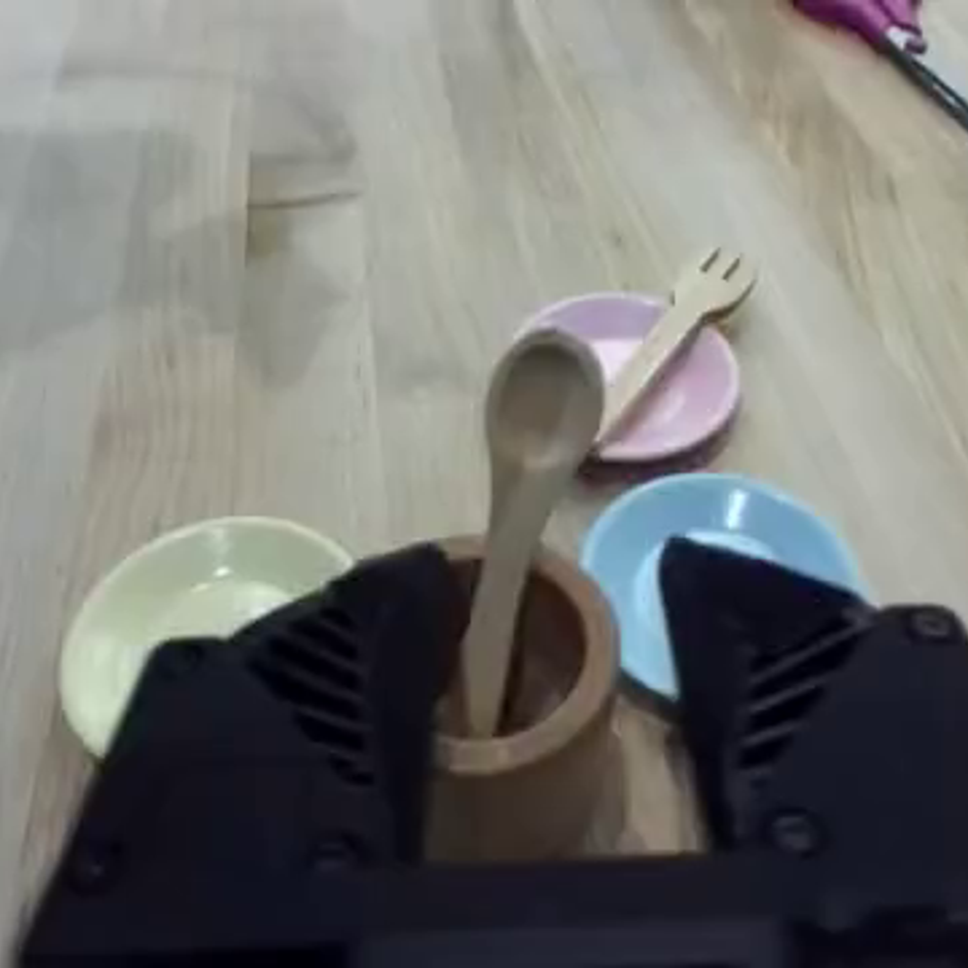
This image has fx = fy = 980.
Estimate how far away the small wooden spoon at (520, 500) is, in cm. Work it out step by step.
True span: about 8.7 cm
Endpoints: (465, 722), (562, 333)
Span in pixels = sqrt((562 - 465)^2 + (722 - 333)^2) = 401 px
Distance from the camera = focal length * true span / span in pixels = 980 * 8.7 / 401 = 21.3 cm
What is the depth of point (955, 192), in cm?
42.1
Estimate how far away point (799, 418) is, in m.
0.329
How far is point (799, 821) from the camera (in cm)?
11.3
